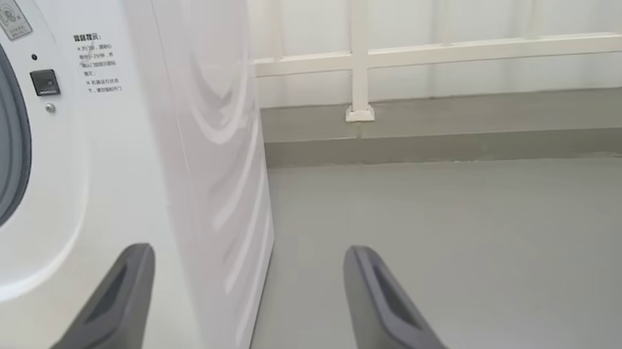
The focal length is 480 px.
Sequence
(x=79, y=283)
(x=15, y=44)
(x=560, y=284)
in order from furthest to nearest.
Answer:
(x=560, y=284) > (x=79, y=283) > (x=15, y=44)

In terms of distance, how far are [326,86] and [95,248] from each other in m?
1.042

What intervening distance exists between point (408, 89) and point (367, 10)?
0.874ft

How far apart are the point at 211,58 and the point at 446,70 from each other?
38.34 inches

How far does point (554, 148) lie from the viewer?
1223 mm

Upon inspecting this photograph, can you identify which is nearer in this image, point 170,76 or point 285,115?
point 170,76

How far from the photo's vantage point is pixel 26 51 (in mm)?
384

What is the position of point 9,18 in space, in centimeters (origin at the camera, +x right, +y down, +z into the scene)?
(-24.5, -12.9, 37.1)

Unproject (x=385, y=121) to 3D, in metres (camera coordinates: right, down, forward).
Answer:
(0.185, -0.138, 1.334)

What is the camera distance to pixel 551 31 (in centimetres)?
129.0

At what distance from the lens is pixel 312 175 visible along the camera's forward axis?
1.254 metres

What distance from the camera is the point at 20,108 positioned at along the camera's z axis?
1.343ft

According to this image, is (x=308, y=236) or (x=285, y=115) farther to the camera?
(x=285, y=115)

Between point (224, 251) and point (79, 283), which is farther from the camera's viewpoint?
point (224, 251)

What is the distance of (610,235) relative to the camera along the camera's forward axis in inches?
37.42

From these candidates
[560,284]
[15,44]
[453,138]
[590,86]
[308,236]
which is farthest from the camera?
[590,86]

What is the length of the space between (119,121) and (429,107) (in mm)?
1109

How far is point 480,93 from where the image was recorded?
1.429 metres

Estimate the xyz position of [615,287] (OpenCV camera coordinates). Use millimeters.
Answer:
(477, 181, 823)

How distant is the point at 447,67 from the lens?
1398 mm

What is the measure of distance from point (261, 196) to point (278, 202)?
0.292 meters

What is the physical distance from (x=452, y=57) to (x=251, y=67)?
0.698 metres

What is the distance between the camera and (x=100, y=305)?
84 millimetres
